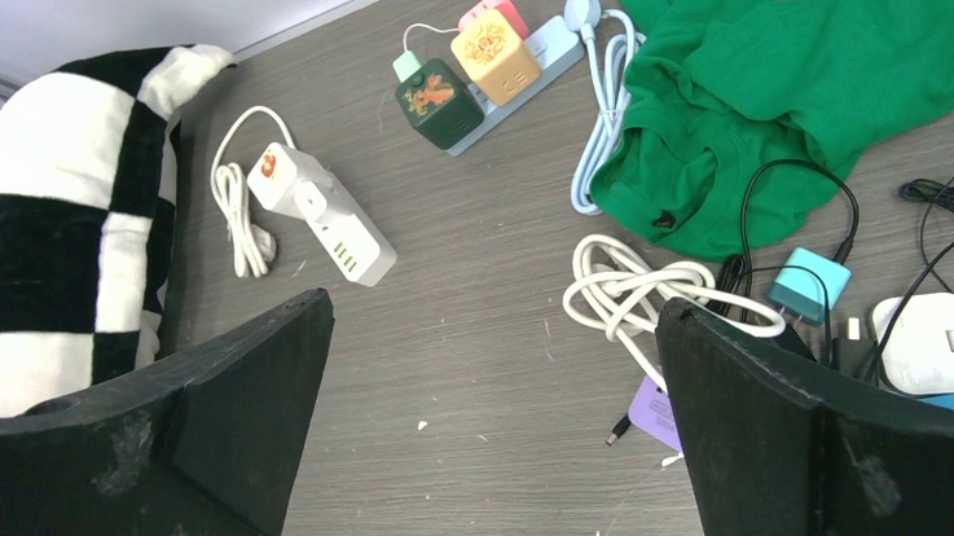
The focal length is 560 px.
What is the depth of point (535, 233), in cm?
52.9
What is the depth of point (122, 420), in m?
0.07
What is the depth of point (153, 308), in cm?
65.5
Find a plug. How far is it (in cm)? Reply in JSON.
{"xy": [798, 294], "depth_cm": 39.7}
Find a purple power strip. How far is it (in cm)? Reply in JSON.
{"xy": [649, 411], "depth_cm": 41.2}
